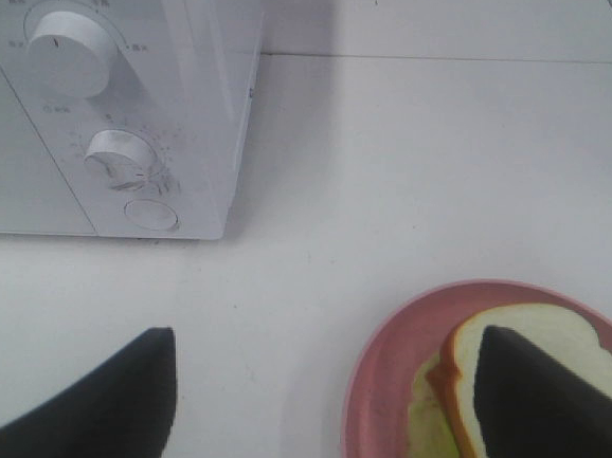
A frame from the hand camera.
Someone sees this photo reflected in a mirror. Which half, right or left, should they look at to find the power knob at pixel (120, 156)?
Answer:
Right.
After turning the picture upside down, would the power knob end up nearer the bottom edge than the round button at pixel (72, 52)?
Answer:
No.
